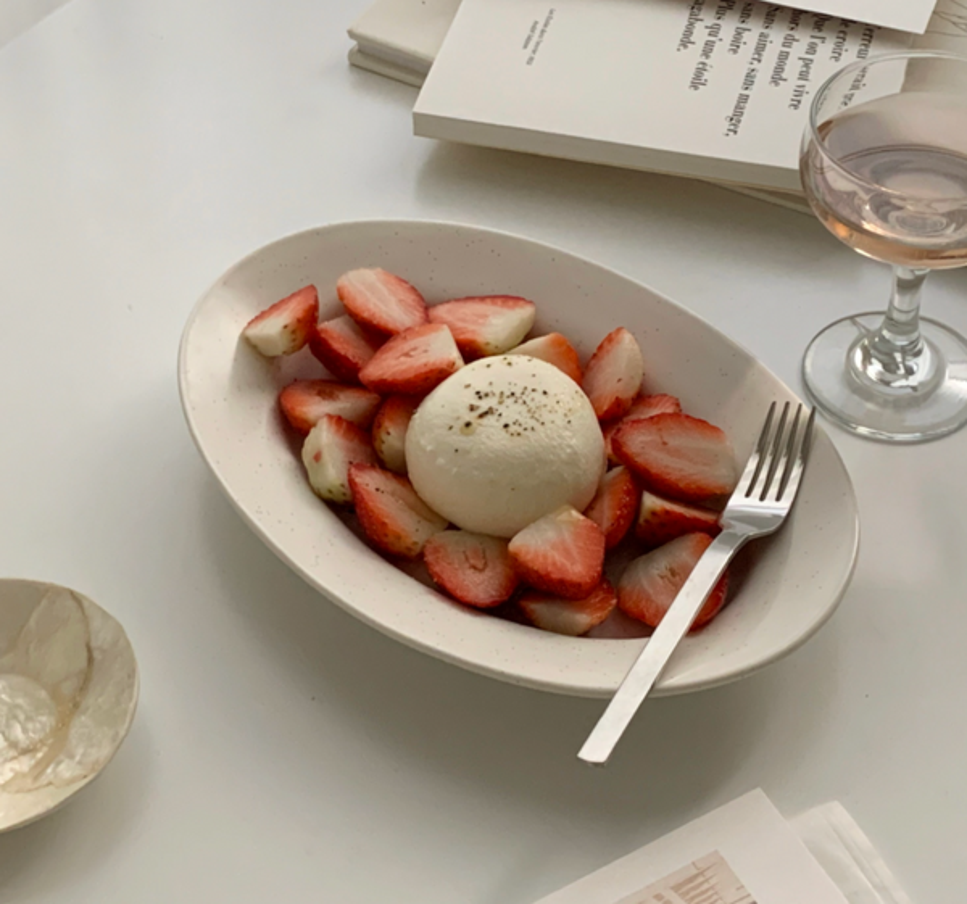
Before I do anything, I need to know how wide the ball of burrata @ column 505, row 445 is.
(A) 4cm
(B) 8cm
(B)
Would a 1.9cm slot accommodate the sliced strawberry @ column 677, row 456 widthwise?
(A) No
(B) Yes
(A)
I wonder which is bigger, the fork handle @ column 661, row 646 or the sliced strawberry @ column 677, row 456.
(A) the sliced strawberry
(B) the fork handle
(B)
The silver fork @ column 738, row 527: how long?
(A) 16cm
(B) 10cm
(A)
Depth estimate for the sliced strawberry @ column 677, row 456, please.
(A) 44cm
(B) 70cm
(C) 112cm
(B)
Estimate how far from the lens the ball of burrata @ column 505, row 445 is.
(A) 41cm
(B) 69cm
(B)
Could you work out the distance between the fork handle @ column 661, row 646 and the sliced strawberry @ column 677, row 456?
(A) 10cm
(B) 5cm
(A)
